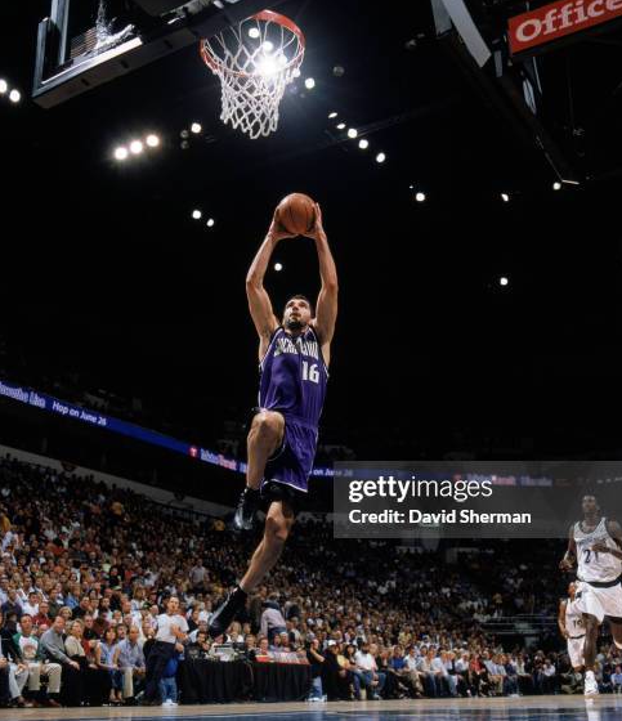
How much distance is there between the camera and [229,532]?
23082mm

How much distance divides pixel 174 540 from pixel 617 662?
1097 cm

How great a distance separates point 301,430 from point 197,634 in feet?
26.3

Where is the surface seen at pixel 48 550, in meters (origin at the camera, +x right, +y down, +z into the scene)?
(-4.34, 3.14, 13.81)

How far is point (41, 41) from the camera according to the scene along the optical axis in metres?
6.10

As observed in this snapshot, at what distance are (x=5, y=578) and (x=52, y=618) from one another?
803 mm

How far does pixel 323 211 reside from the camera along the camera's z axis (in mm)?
18686

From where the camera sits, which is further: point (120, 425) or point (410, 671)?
point (120, 425)

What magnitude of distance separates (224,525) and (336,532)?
574 cm

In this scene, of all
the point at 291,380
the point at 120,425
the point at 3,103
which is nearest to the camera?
the point at 291,380

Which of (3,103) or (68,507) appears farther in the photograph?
(68,507)

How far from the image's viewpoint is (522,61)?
607cm

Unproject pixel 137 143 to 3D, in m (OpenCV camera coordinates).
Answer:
(-3.12, -3.89, 15.07)

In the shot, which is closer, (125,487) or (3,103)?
(3,103)

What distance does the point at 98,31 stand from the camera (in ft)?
19.4

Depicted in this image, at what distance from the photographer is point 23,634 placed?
362 inches

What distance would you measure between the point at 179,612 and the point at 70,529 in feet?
15.9

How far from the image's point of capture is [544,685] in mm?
20030

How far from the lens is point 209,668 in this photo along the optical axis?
11.0 meters

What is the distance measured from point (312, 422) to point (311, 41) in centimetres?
1012

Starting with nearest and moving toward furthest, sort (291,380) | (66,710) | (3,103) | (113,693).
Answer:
(291,380) → (66,710) → (113,693) → (3,103)

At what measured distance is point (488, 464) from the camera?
29.7 m

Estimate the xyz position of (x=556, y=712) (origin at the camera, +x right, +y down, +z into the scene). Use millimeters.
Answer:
(1709, 2448, 5778)
